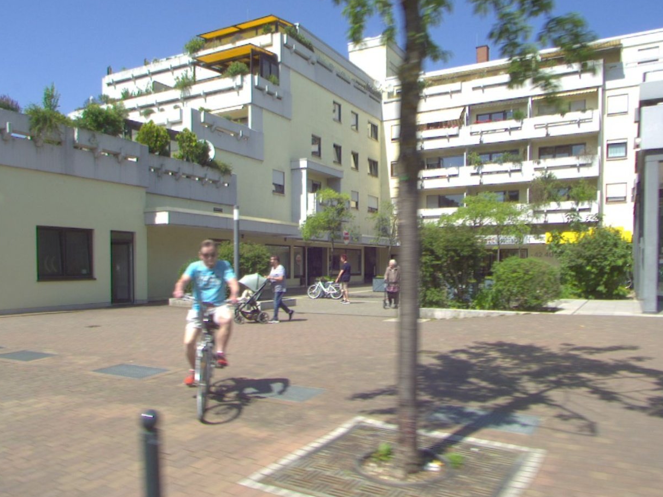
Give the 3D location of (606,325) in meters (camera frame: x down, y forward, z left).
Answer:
(1.45, 10.50, -5.40)

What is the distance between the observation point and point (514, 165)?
118 ft

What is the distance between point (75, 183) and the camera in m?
16.4

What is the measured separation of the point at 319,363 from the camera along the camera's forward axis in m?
7.61

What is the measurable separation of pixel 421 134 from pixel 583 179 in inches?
1361

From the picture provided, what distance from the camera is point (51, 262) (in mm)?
15774

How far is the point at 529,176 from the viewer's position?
35.7 metres

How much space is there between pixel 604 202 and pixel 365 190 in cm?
1592

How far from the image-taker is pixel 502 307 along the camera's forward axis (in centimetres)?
1406

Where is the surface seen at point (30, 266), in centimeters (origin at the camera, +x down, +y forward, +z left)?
(49, 1509, 851)

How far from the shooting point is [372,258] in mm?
44040

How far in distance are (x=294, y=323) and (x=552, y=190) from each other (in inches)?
1096

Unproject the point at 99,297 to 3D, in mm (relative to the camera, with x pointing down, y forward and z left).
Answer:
(1512, 17046, 7403)

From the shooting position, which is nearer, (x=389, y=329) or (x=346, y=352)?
(x=346, y=352)

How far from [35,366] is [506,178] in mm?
33517

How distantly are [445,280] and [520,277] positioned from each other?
81.1 inches

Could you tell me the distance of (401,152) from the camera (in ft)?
12.1

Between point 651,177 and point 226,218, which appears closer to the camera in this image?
point 651,177

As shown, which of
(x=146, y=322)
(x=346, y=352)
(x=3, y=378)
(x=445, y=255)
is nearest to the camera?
(x=3, y=378)

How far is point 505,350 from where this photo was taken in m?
8.22

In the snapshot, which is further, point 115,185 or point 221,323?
point 115,185

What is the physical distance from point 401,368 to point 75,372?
14.5ft

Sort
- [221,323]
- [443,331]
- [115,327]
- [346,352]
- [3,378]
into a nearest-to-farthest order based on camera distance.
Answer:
[221,323], [3,378], [346,352], [443,331], [115,327]
